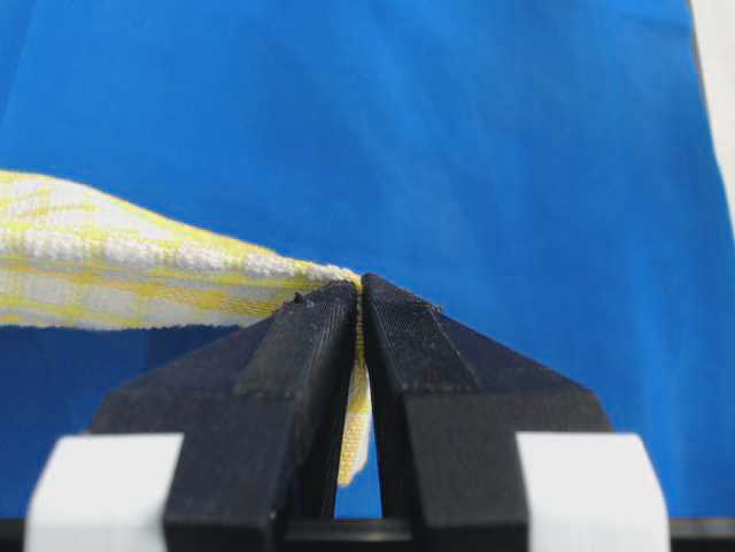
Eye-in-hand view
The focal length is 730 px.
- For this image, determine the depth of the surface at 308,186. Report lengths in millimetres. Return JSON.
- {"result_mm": 285}
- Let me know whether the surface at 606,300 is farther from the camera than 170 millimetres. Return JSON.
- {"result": true}
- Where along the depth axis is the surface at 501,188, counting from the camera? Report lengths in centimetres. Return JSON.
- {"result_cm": 31.6}
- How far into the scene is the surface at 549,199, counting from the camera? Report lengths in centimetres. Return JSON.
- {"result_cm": 31.9}
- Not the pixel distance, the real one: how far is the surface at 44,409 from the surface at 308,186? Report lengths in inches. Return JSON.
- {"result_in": 4.9}
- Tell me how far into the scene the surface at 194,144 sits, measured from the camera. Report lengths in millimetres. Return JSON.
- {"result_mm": 273}
